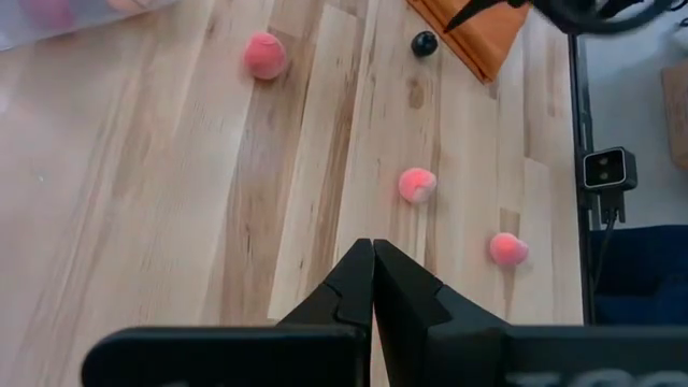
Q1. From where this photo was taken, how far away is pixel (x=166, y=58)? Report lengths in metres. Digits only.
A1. 0.246

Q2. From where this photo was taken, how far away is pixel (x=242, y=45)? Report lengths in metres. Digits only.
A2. 0.274

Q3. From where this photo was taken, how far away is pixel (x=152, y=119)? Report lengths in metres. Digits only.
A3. 0.234

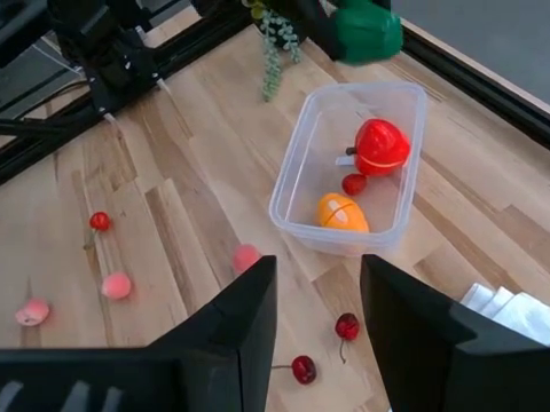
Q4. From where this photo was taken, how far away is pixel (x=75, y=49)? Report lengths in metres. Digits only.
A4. 0.569

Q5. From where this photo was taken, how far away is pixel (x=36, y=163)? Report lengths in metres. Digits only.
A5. 0.654

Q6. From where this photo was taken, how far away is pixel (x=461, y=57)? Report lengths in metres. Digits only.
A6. 0.452

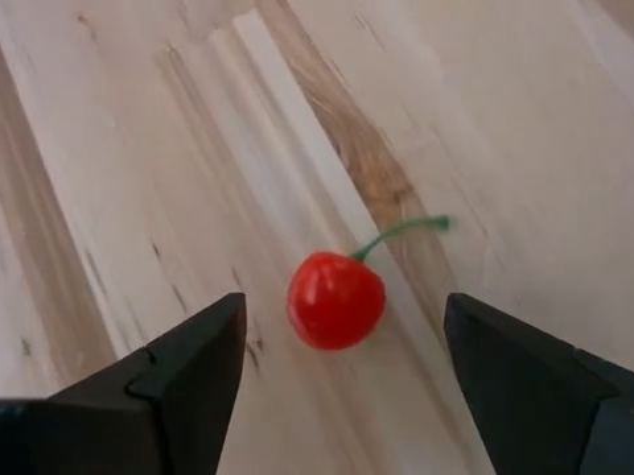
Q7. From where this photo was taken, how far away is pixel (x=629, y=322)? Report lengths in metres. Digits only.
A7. 0.118

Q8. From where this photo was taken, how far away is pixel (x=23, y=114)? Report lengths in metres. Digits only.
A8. 0.143

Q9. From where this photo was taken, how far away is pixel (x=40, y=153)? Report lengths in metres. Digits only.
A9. 0.140

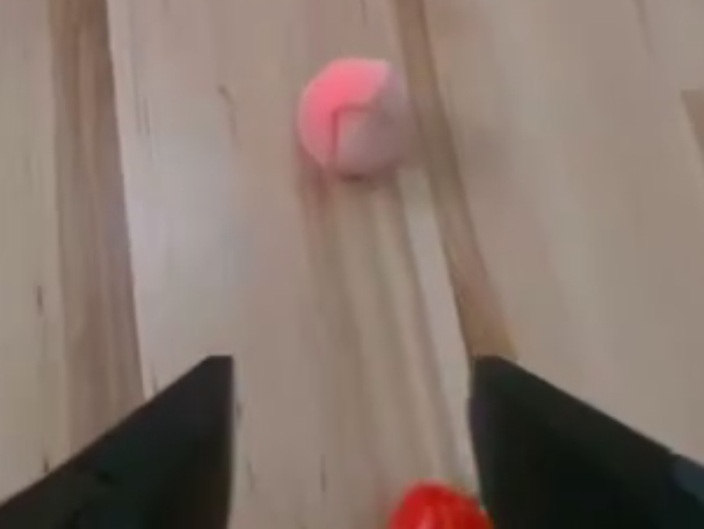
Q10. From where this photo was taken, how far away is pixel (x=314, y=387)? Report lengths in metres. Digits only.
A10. 0.198

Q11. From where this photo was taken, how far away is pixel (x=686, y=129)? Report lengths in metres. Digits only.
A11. 0.252

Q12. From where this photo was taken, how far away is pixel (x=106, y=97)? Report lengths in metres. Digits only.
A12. 0.208

